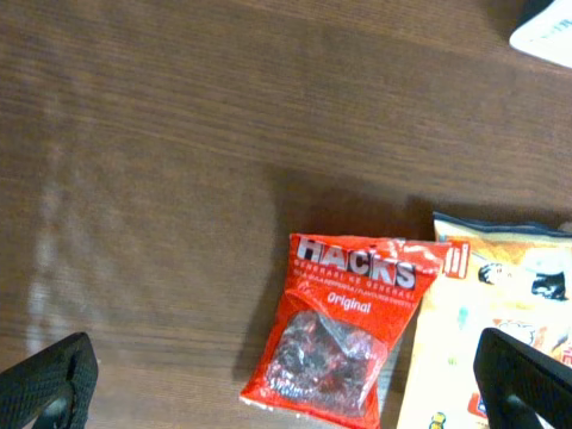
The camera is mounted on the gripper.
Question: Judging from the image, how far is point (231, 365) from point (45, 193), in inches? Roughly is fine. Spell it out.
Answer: eight inches

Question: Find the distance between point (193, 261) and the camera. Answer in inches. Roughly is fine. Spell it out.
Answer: twelve inches

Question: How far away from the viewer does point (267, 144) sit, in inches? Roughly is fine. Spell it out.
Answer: eleven inches

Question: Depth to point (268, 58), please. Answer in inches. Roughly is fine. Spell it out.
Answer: eleven inches

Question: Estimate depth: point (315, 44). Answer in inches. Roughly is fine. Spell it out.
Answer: eleven inches

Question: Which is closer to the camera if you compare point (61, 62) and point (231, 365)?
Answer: point (61, 62)

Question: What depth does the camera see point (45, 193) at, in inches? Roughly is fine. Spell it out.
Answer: eleven inches

